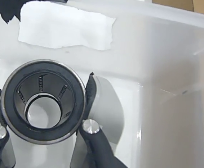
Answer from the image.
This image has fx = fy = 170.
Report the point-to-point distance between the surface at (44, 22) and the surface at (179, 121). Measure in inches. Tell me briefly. Somewhere around 7.0 inches.
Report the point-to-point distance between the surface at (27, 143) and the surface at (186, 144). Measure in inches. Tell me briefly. Somewhere around 5.4 inches.
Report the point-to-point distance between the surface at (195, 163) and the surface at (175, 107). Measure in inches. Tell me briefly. Somewhere around 1.9 inches.
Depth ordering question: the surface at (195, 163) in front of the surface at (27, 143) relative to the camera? Yes
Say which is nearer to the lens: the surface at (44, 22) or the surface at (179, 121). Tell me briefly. The surface at (179, 121), it seems.
